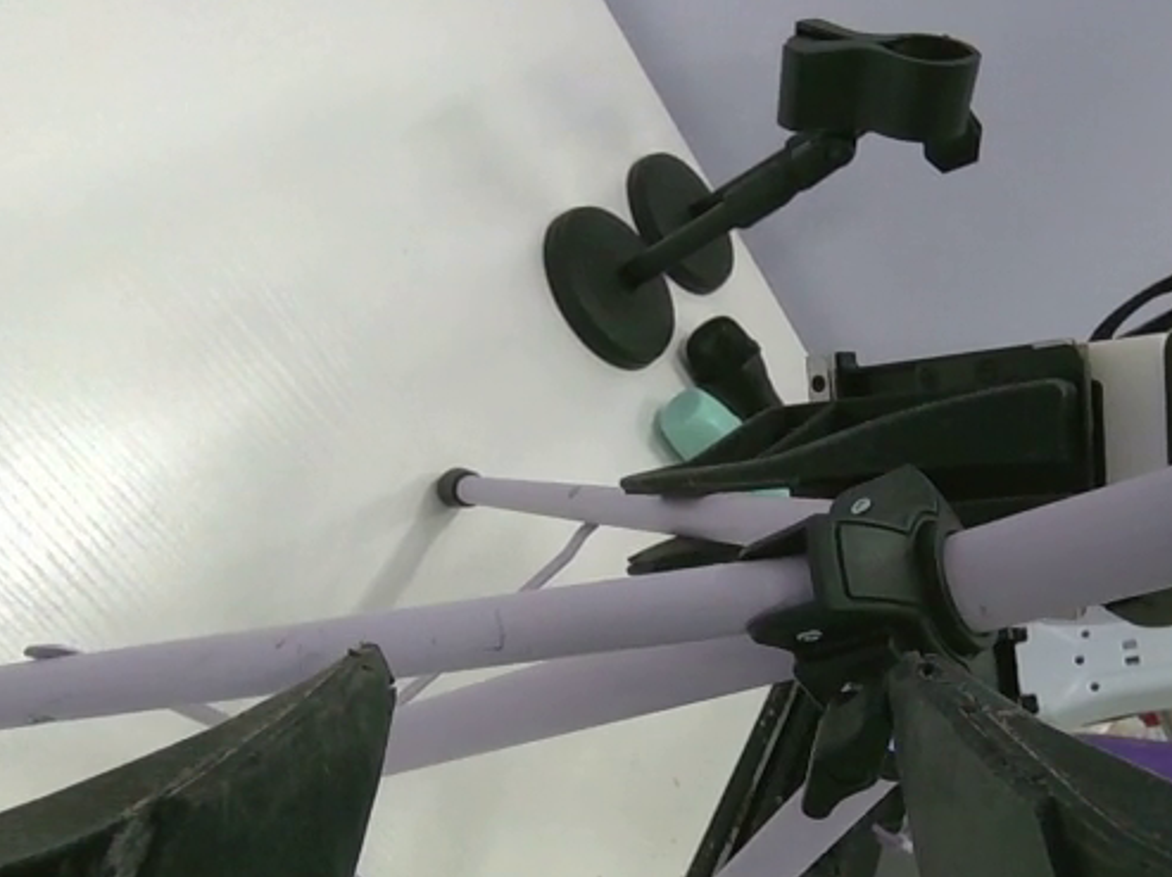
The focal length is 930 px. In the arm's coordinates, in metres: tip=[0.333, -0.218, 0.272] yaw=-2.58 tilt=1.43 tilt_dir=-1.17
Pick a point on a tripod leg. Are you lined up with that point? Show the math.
Tripod leg: pixel (735, 519)
Where the gripper would land, going straight down: (73, 863)
Gap right in the picture ≈ 0.074 m
Gap up in the picture ≈ 0.076 m
Picture right, in the arm's axes = (cos(yaw), sin(yaw)) = (cos(-2.58), sin(-2.58)) = (-0.846, -0.533)
Picture up, in the arm's axes = (-sin(yaw), cos(yaw)) = (0.533, -0.846)
Move = gap right × picture right + gap up × picture up = 0.074 × (-0.846, -0.533) + 0.076 × (0.533, -0.846) = (-0.022, -0.104) m
Target = tip + move = (0.333, -0.218) + (-0.022, -0.104) = (0.311, -0.322) m
Length of the move = √((-0.022)² + (-0.104)²) = 0.106 m
Lined up (within 0.02 m)? 0.106 ≥ 0.02, so no
